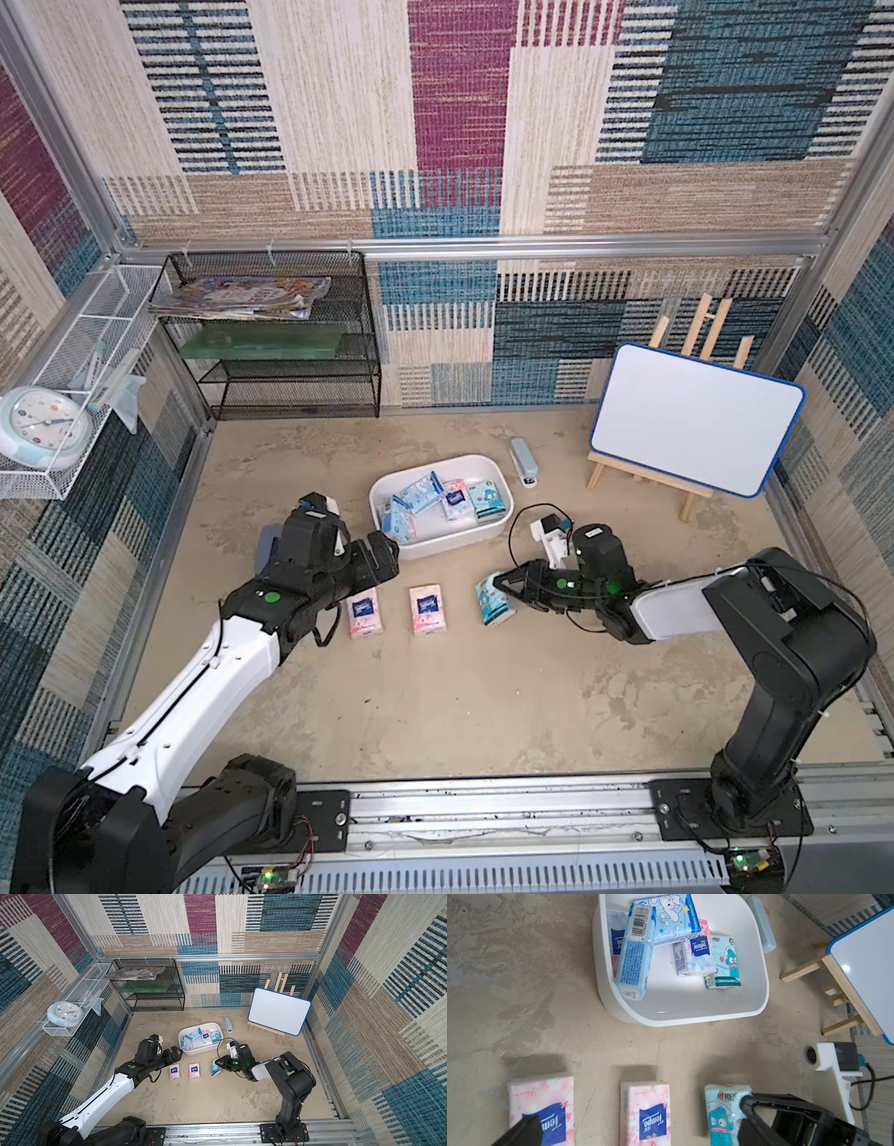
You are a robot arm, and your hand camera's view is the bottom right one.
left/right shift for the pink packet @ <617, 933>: Left: 1 inch
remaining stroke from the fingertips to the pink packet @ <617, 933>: 7 inches
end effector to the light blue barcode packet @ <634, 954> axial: 5 inches
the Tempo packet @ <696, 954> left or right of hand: Right
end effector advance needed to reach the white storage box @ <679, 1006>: 8 inches
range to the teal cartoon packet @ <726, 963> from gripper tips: 11 inches
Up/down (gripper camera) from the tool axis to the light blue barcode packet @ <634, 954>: Up
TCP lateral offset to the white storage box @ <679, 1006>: Right: 2 inches
